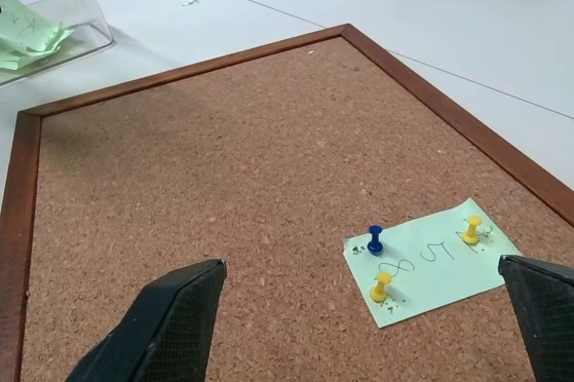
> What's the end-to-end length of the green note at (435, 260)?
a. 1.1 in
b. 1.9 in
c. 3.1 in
c
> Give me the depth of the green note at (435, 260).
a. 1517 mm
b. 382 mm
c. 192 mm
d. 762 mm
c
